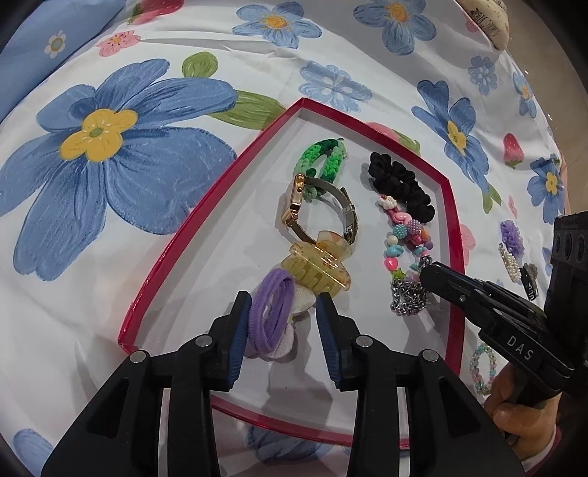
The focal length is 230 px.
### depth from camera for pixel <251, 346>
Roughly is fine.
That's 12 cm.

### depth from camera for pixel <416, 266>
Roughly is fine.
That's 17 cm.

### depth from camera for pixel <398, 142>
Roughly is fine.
That's 25 cm.

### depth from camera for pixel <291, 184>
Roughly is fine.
That's 18 cm.

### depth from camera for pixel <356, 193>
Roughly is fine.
That's 20 cm.

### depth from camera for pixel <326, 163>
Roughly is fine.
That's 19 cm.

